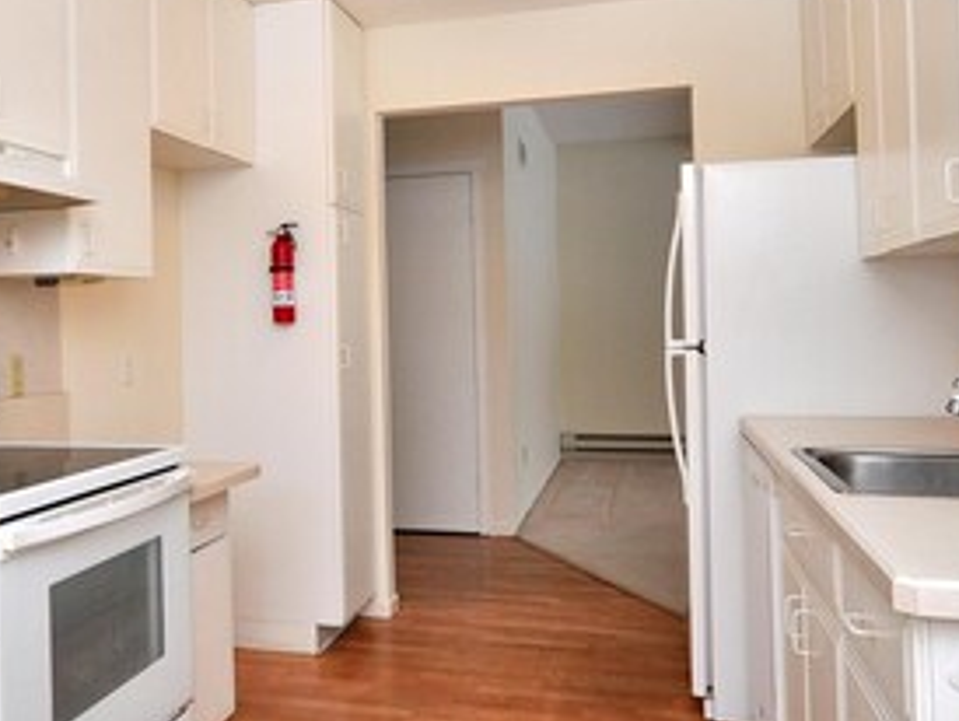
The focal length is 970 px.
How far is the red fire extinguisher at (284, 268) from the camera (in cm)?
350.4
